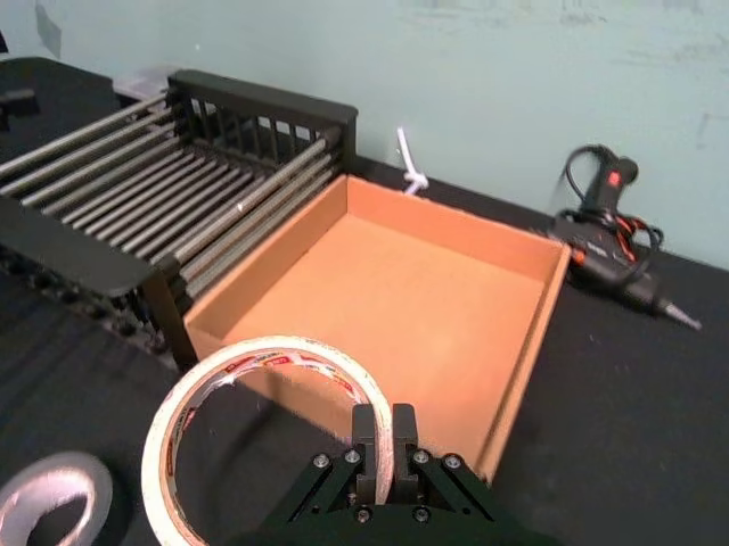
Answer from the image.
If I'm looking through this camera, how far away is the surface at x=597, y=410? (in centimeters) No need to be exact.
approximately 28 cm

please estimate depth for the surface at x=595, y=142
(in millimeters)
approximately 374 mm

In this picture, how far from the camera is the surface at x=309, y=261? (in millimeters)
approximately 374 mm

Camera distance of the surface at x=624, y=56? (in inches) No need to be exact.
approximately 13 in

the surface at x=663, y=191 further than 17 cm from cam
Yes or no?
yes

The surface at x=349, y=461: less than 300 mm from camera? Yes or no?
yes

